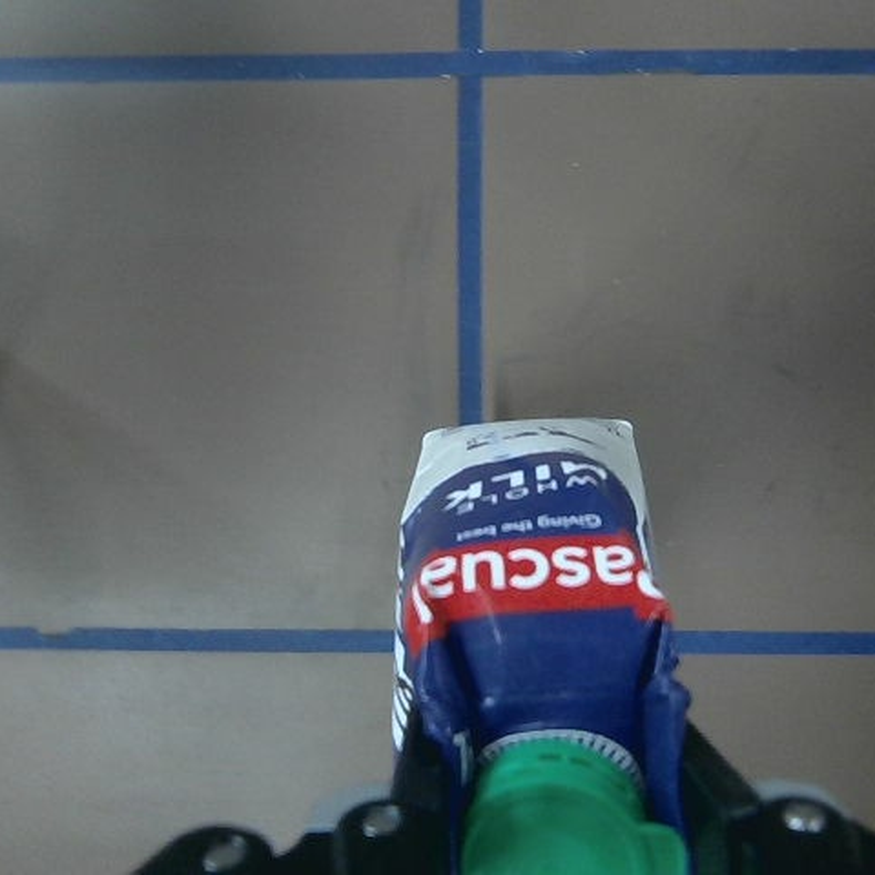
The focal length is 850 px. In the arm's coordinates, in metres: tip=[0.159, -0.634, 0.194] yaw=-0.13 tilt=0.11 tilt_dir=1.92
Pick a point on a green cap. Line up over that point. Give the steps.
Green cap: at (553, 802)
Going straight down, the gripper lands at: (546, 745)
Offset right in the image ≈ 0.000 m
Offset up in the image ≈ 0.004 m
Image right, in the arm's axes = (cos(yaw), sin(yaw)) = (cos(-0.13), sin(-0.13)) = (0.992, -0.130)
Image up, in the arm's axes = (-sin(yaw), cos(yaw)) = (0.130, 0.992)
Move = offset right × image right + offset up × image up = 0.000 × (0.992, -0.130) + 0.004 × (0.130, 0.992) = (0.001, 0.004) m
New position = tip + move = (0.159, -0.634) + (0.001, 0.004) = (0.160, -0.630) m
Distance to move = √(0.001² + 0.004²) = 0.004 m
Already lined up (within 0.02 m)? 0.004 < 0.02, so yes
